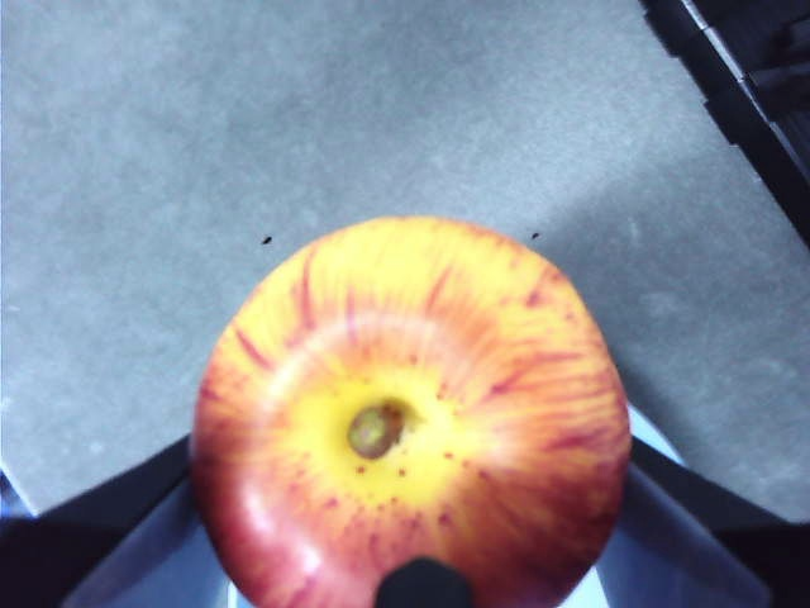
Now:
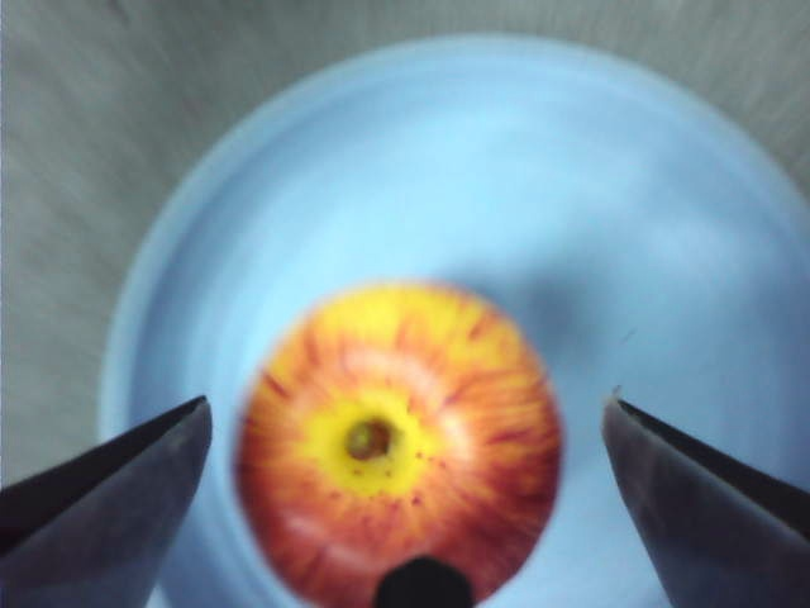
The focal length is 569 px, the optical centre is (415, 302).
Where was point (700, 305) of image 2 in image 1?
hidden
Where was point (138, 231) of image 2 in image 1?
hidden
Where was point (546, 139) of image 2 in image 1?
hidden
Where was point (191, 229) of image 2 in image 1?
hidden
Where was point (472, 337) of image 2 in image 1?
moved
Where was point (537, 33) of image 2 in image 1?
hidden
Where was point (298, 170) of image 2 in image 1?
hidden
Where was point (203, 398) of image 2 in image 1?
on the gripper
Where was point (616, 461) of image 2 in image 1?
on the gripper
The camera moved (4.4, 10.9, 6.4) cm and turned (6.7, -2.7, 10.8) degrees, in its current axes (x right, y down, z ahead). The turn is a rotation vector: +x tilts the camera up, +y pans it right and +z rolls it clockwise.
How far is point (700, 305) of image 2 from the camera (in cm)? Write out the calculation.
In image 1: hidden, so can't triangulate
Depth by eye ≈ 17.6 cm
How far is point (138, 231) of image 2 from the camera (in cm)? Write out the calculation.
In image 1: hidden, so can't triangulate
Depth by eye ≈ 18.5 cm
